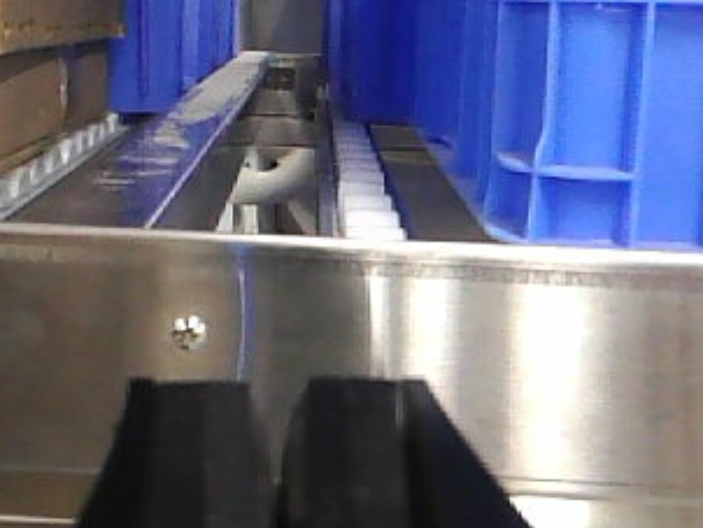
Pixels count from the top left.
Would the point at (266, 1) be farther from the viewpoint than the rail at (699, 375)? Yep
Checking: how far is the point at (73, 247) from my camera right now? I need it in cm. About 30.1 centimetres
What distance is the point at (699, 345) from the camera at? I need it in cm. About 31.3 centimetres
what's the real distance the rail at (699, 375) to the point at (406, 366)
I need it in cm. About 7.7 centimetres
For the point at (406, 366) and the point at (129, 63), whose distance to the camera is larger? The point at (129, 63)
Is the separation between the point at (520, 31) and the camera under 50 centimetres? Yep
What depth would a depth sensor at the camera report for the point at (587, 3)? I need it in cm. About 35.2 centimetres
